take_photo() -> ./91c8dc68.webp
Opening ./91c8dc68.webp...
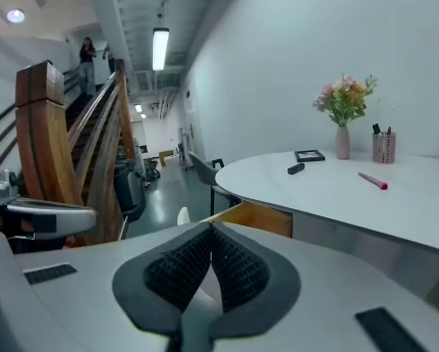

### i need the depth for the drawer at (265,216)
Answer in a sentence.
Along the camera's viewing axis, the drawer at (265,216) is 0.63 m out.

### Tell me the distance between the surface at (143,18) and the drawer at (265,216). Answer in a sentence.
A string stretched from the surface at (143,18) to the drawer at (265,216) would measure 2.73 m.

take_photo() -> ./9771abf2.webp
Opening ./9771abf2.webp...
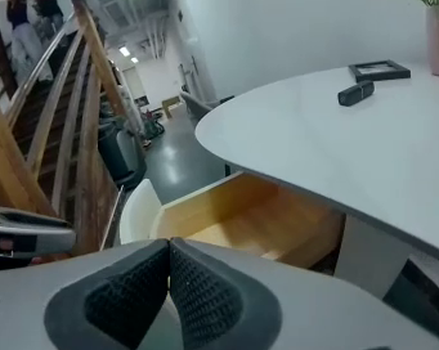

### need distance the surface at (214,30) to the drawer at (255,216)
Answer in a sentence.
A string stretched from the surface at (214,30) to the drawer at (255,216) would measure 1.89 m.

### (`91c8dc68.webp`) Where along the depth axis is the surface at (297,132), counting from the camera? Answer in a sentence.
From the lens, the surface at (297,132) is about 0.91 m away.

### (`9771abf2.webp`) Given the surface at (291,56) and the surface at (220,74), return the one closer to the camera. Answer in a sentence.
Comparing the surface at (291,56) and the surface at (220,74), the smaller distance from the camera belongs to the surface at (291,56).

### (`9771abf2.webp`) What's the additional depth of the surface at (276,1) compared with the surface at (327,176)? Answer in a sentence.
Seen from the camera, the surface at (276,1) lies further off than the surface at (327,176) by about 0.59 m.

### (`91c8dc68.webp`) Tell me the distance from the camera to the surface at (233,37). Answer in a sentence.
Relative to the camera, the surface at (233,37) sits at a depth of 1.14 m.

